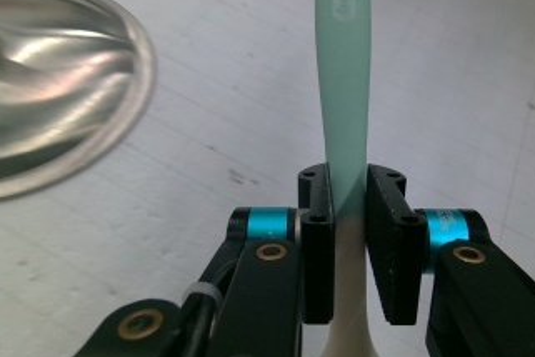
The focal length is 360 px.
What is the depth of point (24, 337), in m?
0.139
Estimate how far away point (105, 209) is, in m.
0.166
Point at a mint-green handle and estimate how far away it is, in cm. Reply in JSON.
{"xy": [339, 100], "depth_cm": 9.6}
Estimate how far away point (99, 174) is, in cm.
17.3
